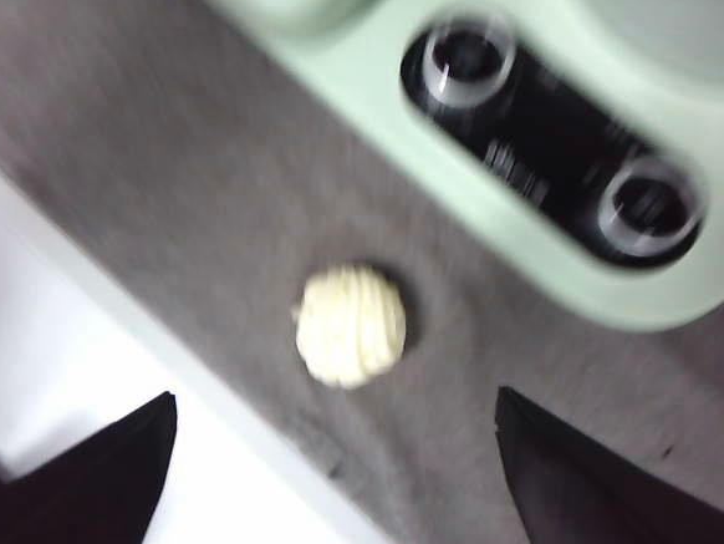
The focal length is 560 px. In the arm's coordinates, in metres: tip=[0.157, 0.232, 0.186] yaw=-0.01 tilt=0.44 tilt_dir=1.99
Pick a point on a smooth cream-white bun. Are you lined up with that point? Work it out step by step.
Smooth cream-white bun: at (352, 318)
Spot straight below the gripper: (393, 347)
Gap right in the picture ≈ -0.018 m
Gap up in the picture ≈ 0.013 m
Picture right, in the arm's axes = (cos(yaw), sin(yaw)) = (cos(-0.01), sin(-0.01)) = (1.000, -0.010)
Picture up, in the arm's axes = (-sin(yaw), cos(yaw)) = (0.010, 1.000)
Move = gap right * picture right + gap up * picture up = -0.018 * (1.000, -0.010) + 0.013 * (0.010, 1.000) = (-0.018, 0.013) m
Goal = tip + move = (0.157, 0.232) + (-0.018, 0.013) = (0.139, 0.245) m
Length of the move = sqrt((-0.018)^2 + 0.013^2) = 0.022 m
Lined up (within 0.02 m)? 0.022 >= 0.02, so no
